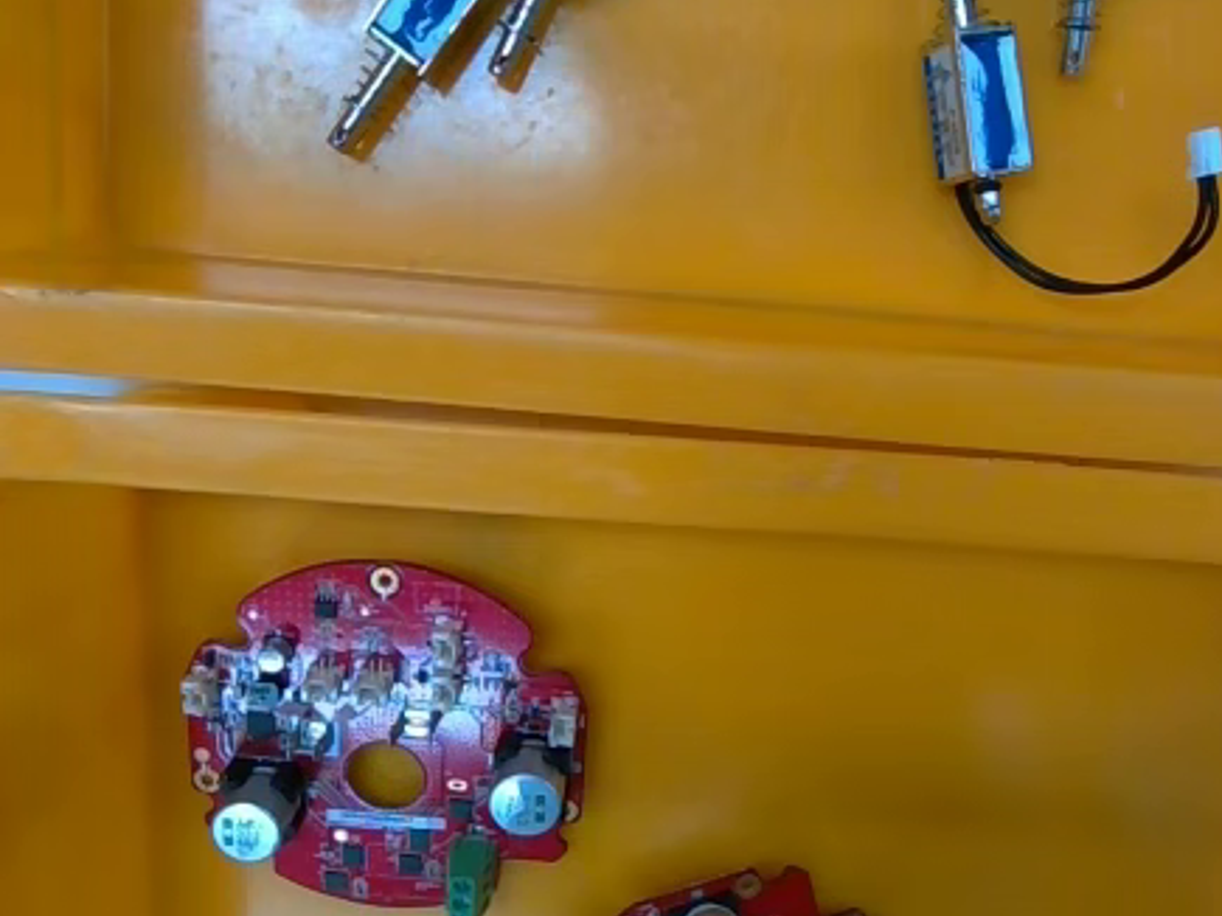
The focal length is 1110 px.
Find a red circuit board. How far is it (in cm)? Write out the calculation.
Location: (442, 672)
Opposite edges: (189, 734), (582, 734)
Apparent size = 582 - 189 = 393 px
True size: about 9.0 cm
Distance from the camera = focal length * true size / apparent size = 1110 * 9.0 / 393 = 25.4 cm
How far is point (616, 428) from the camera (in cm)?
18.5
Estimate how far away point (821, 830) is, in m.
0.27
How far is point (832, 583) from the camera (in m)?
0.25
